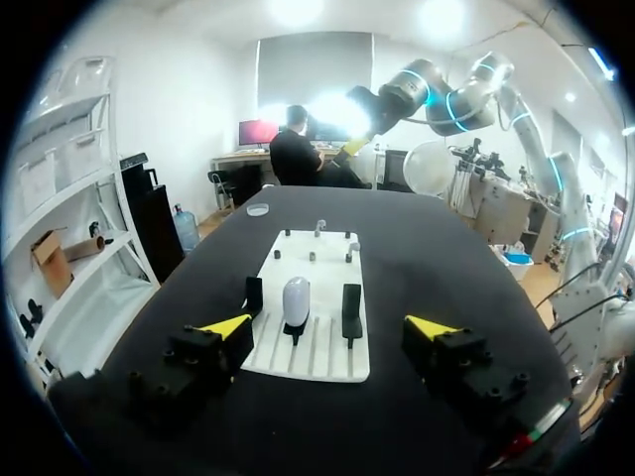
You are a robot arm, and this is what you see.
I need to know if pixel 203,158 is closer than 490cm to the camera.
yes
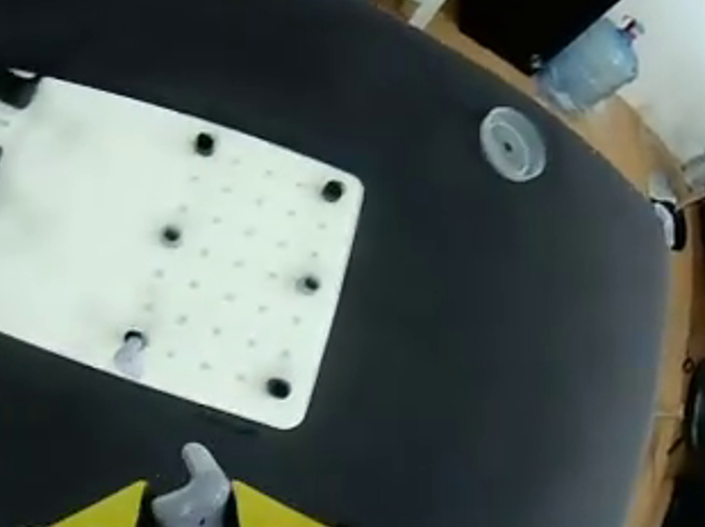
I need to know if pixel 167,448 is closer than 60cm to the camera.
yes
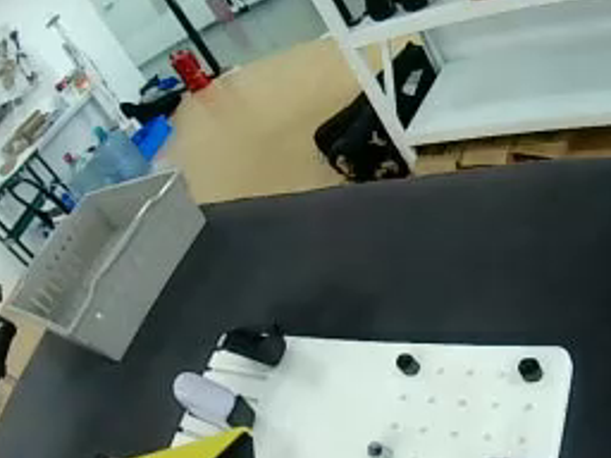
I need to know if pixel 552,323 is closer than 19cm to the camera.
no
